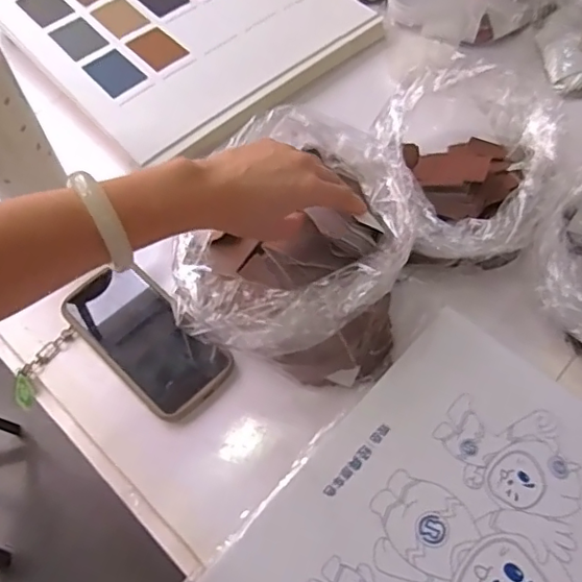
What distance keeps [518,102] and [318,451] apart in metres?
0.37

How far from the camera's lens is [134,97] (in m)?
0.66

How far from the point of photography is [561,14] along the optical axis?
0.68 meters

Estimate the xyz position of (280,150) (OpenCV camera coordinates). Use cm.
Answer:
(-0.8, -10.3, 42.9)

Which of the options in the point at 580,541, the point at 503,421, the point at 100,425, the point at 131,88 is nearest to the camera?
the point at 580,541

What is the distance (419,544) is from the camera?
1.340ft

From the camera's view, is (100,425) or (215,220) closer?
(215,220)

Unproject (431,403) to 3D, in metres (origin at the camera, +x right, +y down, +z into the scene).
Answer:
(0.110, 0.088, 0.458)

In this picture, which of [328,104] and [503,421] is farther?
[328,104]

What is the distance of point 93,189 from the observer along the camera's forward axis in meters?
0.36

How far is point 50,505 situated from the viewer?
118.8 centimetres

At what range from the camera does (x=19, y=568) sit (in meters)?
1.14

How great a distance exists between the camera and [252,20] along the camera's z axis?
717 millimetres

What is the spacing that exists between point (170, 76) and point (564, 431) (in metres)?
0.55

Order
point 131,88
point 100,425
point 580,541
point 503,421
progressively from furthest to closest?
point 131,88
point 100,425
point 503,421
point 580,541

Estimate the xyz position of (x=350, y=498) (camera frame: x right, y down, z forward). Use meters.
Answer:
(0.044, 0.150, 0.426)

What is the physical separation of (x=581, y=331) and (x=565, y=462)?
101mm

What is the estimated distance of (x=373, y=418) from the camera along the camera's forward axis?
455mm

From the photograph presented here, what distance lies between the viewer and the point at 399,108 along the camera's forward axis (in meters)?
0.56

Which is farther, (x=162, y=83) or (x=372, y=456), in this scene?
(x=162, y=83)

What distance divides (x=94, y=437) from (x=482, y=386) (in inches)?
12.77

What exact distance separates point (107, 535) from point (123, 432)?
2.528 ft

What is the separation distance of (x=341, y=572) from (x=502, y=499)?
0.415 ft
